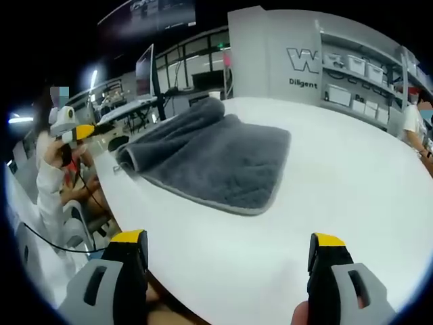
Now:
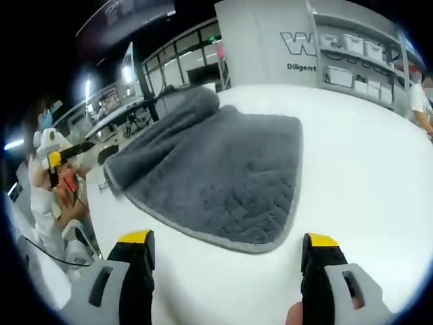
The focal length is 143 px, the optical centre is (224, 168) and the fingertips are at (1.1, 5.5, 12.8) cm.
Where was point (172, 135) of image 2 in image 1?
[184, 133]
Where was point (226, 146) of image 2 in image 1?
[228, 146]
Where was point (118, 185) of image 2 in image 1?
[137, 167]
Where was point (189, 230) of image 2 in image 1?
[199, 199]
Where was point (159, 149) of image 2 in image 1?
[174, 143]
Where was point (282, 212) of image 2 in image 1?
[267, 192]
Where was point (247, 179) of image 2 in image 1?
[243, 170]
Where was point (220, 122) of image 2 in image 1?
[224, 128]
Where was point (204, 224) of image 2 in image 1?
[211, 195]
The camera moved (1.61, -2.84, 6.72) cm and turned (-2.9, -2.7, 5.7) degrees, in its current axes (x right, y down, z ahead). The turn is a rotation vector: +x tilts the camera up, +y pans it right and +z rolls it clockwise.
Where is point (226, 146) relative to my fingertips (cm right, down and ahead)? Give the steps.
Same point in image 1: (228, 146)
Lens distortion: small
Without the rotation = (228, 146) rotated by (2.9, 2.7, -5.7) degrees = (232, 138)
Parallax in y = 138 - 146 = -8 px, too small to triangulate
Depth ~ 25.3 cm
Right of the camera = (x - centre x) * depth / focal length = (226 - 224) * 25.3 / 143 = 0.4 cm
Down from the camera = (y - centre y) * depth / focal length = (146 - 168) * 25.3 / 143 = -3.9 cm
Offset = (right, down, depth) - fingertips = (0.4, -3.9, 25.3) - (1.1, 5.5, 12.8) = (-0.7, -9.4, 12.5) cm
Between the fingers? no
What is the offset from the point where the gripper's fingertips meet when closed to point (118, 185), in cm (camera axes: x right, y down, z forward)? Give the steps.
Same point in image 1: (137, 167)
Lens distortion: too large to triangulate
Depth ~ 19.1 cm
Right of the camera ~ -17.9 cm
Down from the camera ~ 2.7 cm
Offset = (right, down, depth) - fingertips = (-17.9, 2.7, 19.1) - (1.1, 5.5, 12.8) = (-19.0, -2.8, 6.3) cm
Between the fingers? no
